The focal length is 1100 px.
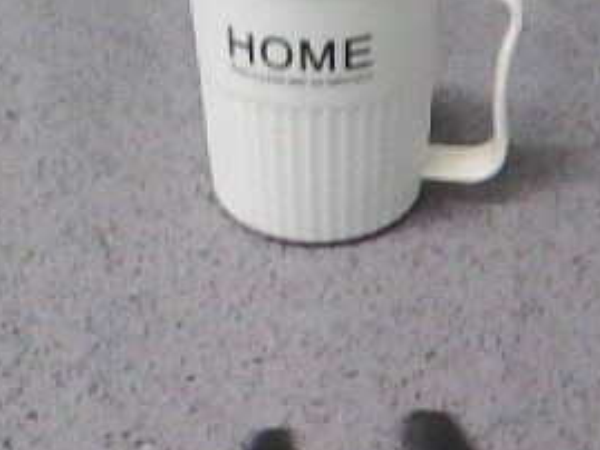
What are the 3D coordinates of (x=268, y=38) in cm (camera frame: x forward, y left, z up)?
(32.4, 0.9, 5.5)

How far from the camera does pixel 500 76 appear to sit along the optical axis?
35.3 centimetres

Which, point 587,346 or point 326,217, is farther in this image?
point 326,217

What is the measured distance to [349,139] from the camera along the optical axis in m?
0.35

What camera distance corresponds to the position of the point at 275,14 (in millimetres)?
317

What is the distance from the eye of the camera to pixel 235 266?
36.5cm

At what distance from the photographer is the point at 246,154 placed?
1.171 feet

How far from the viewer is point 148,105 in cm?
44.6

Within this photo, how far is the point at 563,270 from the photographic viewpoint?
1.182ft

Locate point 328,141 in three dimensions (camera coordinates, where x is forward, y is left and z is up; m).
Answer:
(0.345, -0.009, 0.026)

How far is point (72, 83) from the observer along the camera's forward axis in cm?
46.1

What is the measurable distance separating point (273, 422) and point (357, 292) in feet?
0.20

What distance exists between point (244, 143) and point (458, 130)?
0.11m

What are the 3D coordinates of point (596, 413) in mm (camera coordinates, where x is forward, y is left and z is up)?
(310, -84, -53)

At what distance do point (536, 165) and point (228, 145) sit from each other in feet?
0.40

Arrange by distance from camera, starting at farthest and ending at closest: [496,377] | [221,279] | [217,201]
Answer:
[217,201] → [221,279] → [496,377]

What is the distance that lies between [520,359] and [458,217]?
2.83 inches

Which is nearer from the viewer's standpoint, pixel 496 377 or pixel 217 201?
pixel 496 377

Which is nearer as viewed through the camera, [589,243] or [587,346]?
[587,346]

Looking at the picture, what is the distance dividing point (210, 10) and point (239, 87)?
0.084ft

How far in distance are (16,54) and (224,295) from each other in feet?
0.61

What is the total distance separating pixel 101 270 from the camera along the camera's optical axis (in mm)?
363

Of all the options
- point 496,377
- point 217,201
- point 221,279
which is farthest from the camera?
point 217,201
